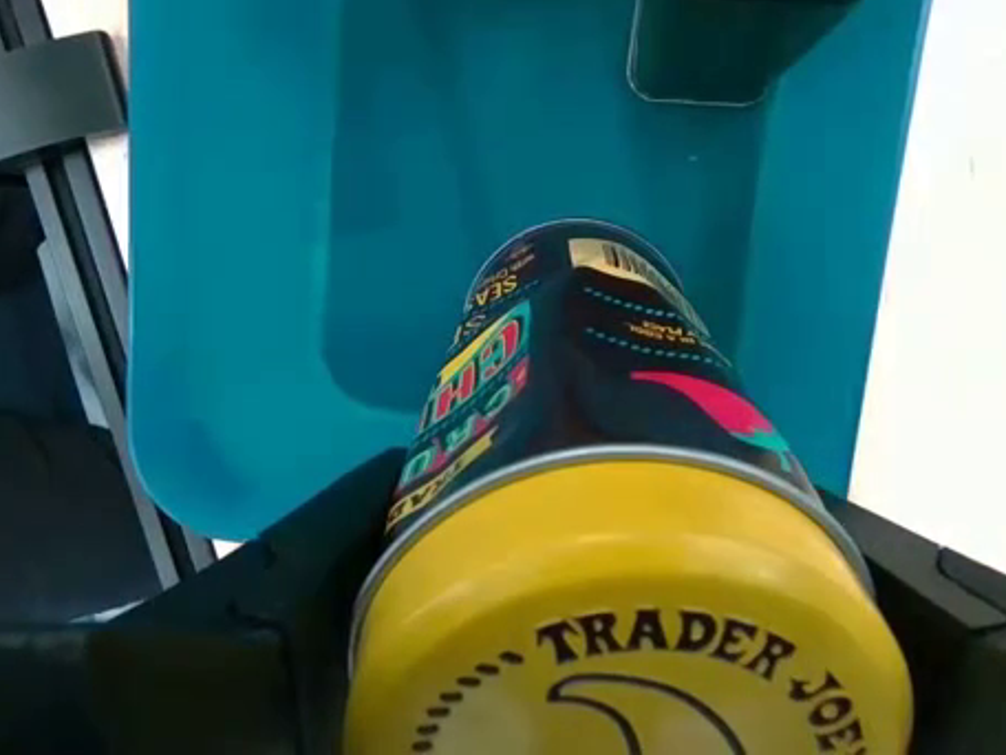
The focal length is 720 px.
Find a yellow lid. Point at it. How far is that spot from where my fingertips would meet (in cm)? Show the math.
Where the fingertips would meet: pixel (576, 483), depth ≈ 10.9 cm
Yellow lid: pixel (627, 612), depth ≈ 5.6 cm
Ahead = object depth − fingertip depth = 5.6 − 10.9 = -5.3 cm
Right of the fingertips ≈ -0.1 cm
Down from the fingertips ≈ 0.1 cm
Distance = √(ahead² + right² + down²) = √((-5.3)² + (-0.1)² + 0.1²) = 5.3 cm
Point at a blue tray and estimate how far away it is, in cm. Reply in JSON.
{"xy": [387, 111], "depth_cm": 17.8}
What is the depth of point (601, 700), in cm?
6.0
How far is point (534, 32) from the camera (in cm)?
17.0
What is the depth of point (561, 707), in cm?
6.0
